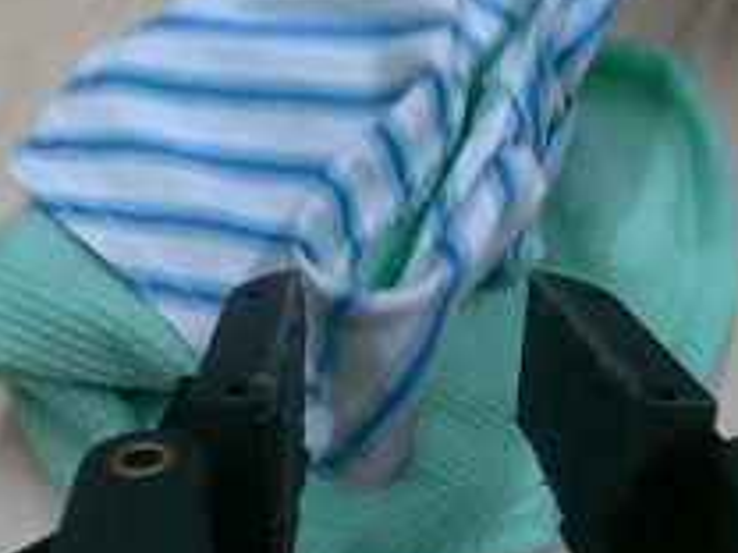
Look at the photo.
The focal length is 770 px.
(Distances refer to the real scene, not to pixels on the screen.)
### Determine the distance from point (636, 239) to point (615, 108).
4.5cm

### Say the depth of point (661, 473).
7.4cm

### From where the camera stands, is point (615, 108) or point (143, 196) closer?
point (143, 196)

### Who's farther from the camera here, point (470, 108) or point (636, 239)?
point (636, 239)

